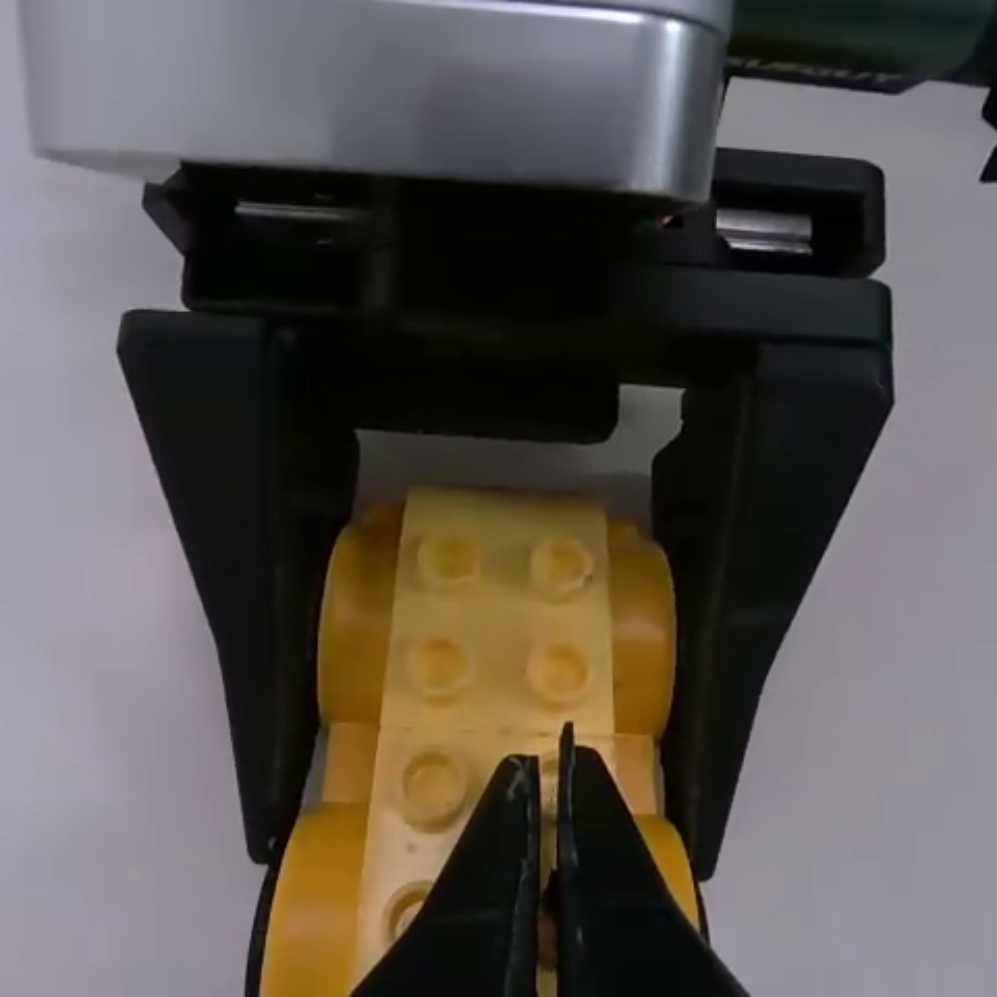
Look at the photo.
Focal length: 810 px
Q: How much up or down, in end-effector terms, separates the jaws' aim from the rounded yellow block near x=316, y=902?
A: 0.015 m down
Q: distance left right from fingers to the rounded yellow block near x=316, y=902?
A: 0.027 m left
Q: Range to the rounded yellow block near x=316, y=902?
A: 0.099 m
